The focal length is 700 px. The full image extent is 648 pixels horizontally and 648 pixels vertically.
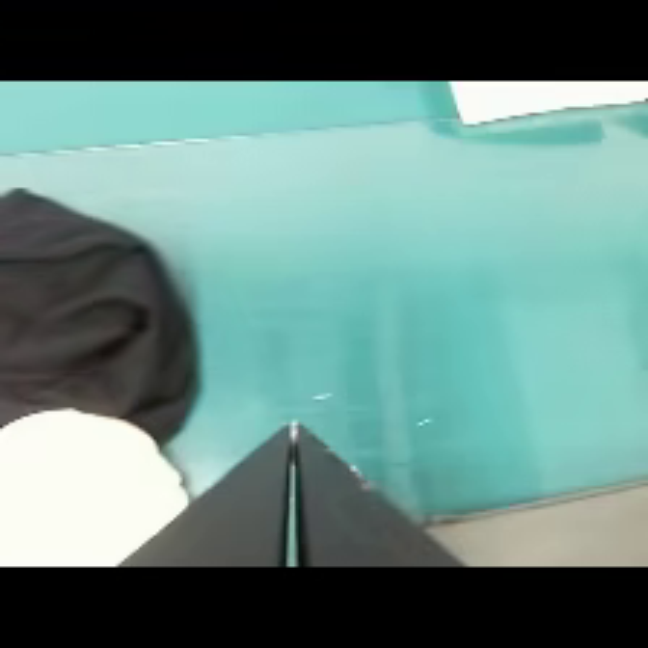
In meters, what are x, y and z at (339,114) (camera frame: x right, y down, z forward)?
(0.035, -0.205, 0.644)

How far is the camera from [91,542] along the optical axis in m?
0.459

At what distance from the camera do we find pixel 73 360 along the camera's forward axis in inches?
18.48

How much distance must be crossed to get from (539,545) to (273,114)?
1.415 ft

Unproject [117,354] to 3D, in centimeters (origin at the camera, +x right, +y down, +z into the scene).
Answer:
(-12.5, 1.3, 46.9)

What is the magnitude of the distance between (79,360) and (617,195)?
471 millimetres

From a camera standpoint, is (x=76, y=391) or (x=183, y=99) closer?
(x=76, y=391)

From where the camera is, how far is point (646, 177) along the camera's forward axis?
0.617 m

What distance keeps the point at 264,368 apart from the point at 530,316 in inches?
8.67

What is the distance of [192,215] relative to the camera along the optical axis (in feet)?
1.974

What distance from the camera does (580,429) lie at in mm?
527

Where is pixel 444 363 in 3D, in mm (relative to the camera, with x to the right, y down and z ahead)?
(112, 22, 550)

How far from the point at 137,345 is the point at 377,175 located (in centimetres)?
27.9

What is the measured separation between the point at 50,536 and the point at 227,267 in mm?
249

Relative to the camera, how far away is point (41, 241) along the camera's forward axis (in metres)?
0.508

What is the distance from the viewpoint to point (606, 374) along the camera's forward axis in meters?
0.545

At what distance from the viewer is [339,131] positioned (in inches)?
25.12

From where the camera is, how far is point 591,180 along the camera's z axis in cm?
61.7

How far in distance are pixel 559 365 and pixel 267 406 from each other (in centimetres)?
23.2
